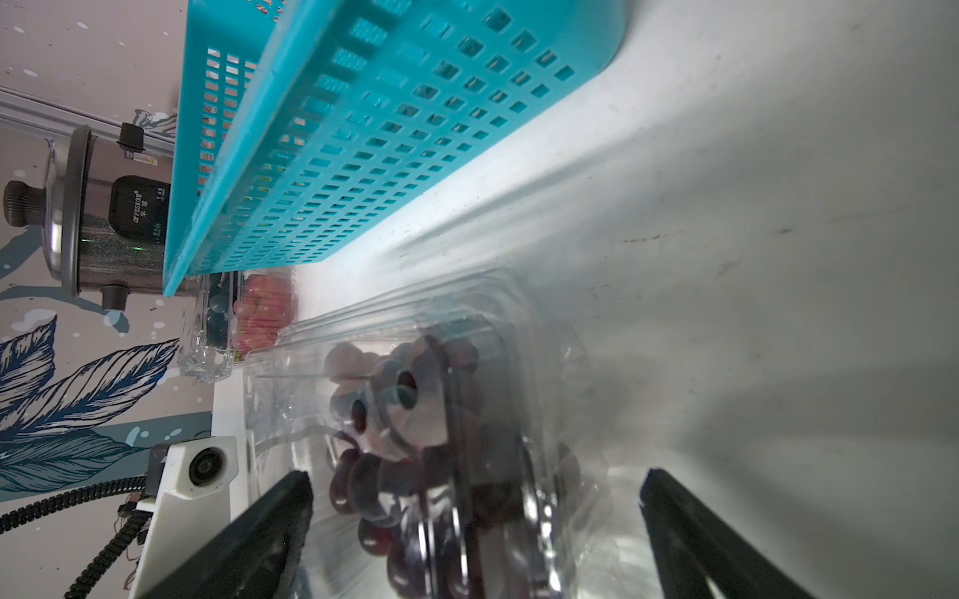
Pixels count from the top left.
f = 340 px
The end effector reaches the teal basket at (363, 131) with its fingertips after moving 43 millimeters left, 83 millimeters up and 74 millimeters forward.
